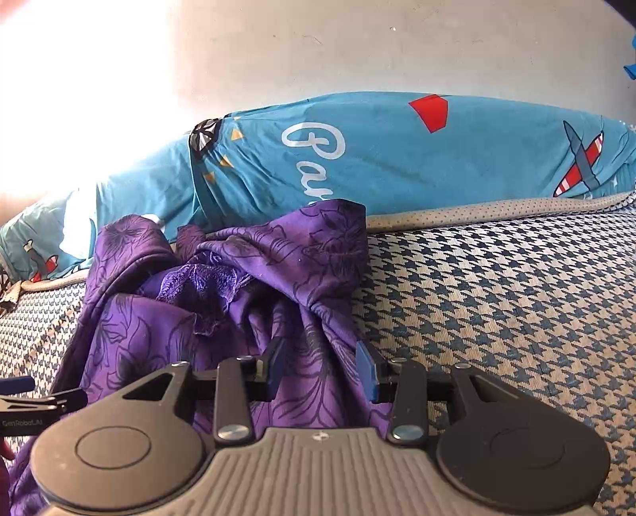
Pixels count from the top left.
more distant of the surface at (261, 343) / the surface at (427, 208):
The surface at (427, 208)
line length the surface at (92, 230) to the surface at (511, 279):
668 mm
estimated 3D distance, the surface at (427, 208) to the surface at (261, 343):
302 mm
